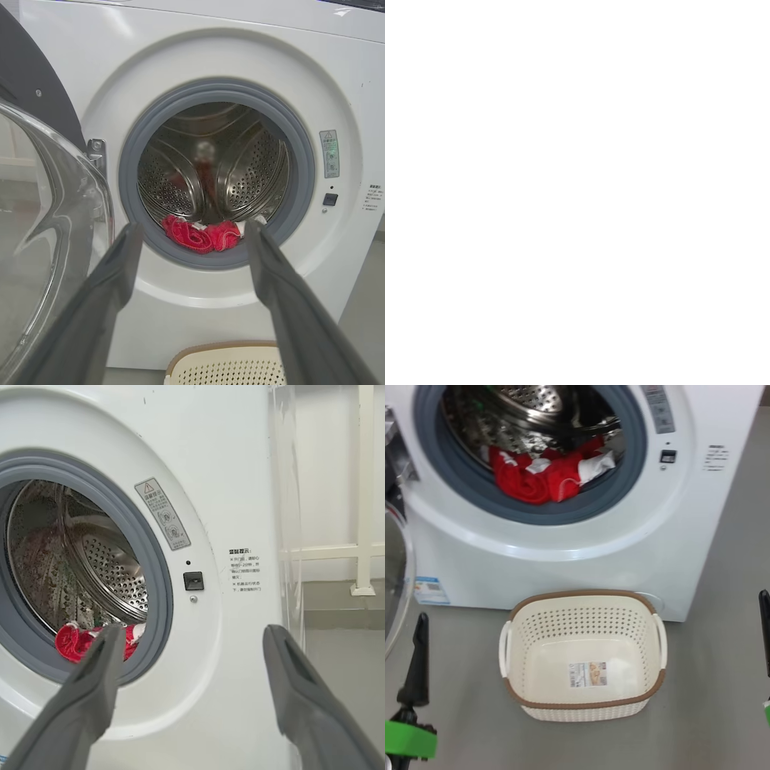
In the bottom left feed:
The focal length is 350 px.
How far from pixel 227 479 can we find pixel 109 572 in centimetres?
61.2

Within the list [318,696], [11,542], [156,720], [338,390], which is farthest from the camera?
[338,390]

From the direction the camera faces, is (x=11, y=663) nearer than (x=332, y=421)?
Yes

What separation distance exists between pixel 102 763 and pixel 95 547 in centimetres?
52.0

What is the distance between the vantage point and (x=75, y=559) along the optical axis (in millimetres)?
902

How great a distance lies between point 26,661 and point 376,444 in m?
1.271

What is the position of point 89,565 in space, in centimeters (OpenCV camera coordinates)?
(-27.0, -3.0, 91.0)

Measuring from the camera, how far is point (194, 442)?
34.0 cm

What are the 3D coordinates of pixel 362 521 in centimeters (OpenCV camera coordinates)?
(56.0, -18.4, 118.7)

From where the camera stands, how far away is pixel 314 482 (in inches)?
51.74

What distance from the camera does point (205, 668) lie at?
43.7cm

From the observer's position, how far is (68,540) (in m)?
0.887

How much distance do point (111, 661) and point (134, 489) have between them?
0.325m

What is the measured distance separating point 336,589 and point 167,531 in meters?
1.104

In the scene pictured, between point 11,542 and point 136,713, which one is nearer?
point 136,713

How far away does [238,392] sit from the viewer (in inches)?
12.41

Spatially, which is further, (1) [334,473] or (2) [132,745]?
(1) [334,473]

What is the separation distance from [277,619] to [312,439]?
43.25 inches

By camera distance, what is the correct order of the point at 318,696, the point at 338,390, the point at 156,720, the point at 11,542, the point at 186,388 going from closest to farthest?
1. the point at 318,696
2. the point at 186,388
3. the point at 156,720
4. the point at 11,542
5. the point at 338,390

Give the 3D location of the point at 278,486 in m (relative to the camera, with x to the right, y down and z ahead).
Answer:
(0.083, -0.088, 0.348)

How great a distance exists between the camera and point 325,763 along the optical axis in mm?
64

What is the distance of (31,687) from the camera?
1.853ft

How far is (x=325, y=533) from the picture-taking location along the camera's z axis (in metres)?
1.344
